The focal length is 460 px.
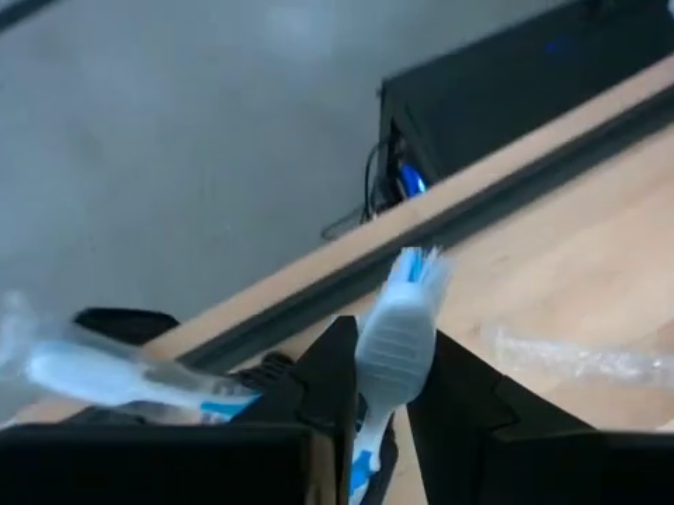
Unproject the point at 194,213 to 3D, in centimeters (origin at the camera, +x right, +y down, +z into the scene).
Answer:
(-36.8, -10.0, 117.4)

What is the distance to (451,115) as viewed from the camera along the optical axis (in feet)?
2.132

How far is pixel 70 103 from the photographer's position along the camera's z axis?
49.22 inches

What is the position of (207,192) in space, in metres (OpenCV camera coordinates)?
(-0.337, -0.155, 1.182)

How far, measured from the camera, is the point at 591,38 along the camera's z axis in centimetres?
65.6

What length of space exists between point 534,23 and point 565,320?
0.574 m

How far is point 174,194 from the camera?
1187 mm

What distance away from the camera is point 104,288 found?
1.153 metres

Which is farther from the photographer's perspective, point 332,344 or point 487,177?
point 487,177

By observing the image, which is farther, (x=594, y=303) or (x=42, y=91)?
(x=42, y=91)

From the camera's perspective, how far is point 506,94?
2.129ft

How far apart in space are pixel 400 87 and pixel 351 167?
50.9cm

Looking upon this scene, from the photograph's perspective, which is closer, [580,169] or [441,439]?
[441,439]

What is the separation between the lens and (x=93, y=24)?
4.226 ft

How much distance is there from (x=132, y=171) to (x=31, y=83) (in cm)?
41.4

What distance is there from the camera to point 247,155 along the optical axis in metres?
1.194

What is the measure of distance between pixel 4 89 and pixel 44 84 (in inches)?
4.54

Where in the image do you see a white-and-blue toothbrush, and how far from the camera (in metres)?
[398,341], 0.080 metres
